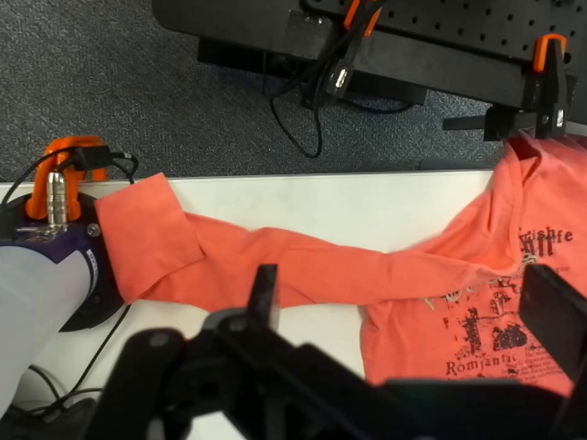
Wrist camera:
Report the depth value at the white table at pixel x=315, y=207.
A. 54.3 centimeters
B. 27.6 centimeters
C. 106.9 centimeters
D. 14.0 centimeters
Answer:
A
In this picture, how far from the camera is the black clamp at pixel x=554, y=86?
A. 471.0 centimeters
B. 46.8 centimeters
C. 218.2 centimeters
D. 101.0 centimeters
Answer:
B
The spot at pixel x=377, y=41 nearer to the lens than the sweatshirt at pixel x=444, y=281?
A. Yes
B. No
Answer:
A
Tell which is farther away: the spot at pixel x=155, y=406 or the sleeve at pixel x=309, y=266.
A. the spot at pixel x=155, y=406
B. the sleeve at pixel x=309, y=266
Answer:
B
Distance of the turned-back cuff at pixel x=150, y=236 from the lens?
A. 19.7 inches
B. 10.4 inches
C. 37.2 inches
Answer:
A
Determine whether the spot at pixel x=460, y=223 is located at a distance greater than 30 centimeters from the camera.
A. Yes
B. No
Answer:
A
